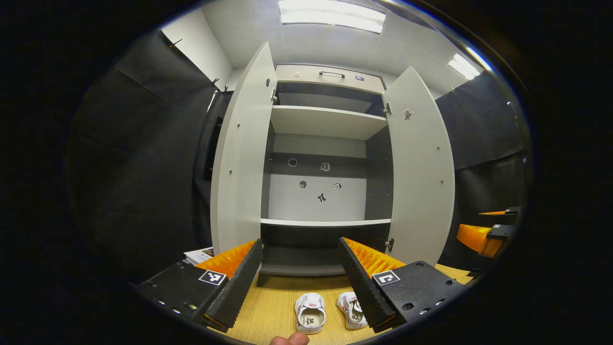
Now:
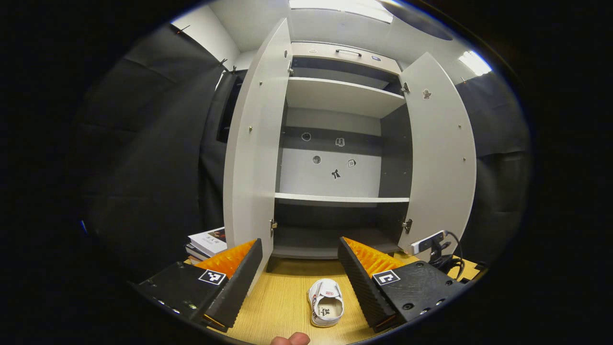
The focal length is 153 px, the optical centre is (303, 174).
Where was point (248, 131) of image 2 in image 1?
[229, 173]
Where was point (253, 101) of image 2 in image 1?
[231, 146]
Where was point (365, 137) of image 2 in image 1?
[349, 160]
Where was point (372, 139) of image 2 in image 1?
[357, 161]
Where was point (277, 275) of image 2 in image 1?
[266, 289]
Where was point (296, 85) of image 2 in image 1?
[280, 113]
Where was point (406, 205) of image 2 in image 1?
[388, 225]
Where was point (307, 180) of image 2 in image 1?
[293, 203]
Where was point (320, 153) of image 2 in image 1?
[306, 178]
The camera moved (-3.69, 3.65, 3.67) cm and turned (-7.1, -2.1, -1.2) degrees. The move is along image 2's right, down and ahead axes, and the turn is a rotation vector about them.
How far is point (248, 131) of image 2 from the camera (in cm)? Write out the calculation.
In image 1: (229, 173)
Lens distortion: too large to triangulate
Estimated depth ≈ 20.1 cm
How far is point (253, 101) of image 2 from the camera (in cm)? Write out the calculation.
In image 1: (231, 146)
Lens distortion: too large to triangulate
Estimated depth ≈ 19.6 cm
